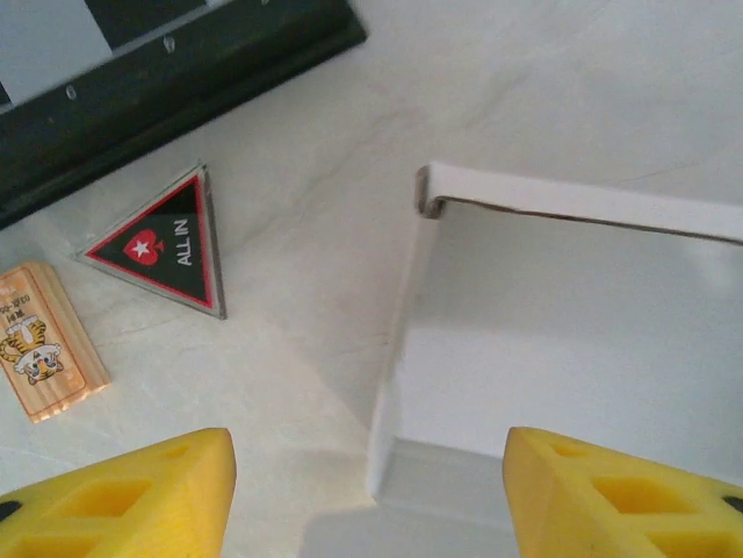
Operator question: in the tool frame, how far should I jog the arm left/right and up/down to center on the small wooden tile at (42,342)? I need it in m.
It's 0.131 m left and 0.030 m down in the gripper's frame.
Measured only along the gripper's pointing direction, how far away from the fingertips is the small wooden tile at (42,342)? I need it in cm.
Roughly 8.6 cm.
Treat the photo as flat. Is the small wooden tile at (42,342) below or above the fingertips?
The small wooden tile at (42,342) appears above the fingertips in the photo.
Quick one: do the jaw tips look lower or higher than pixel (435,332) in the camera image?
In the camera image, the jaw tips appear lower than pixel (435,332).
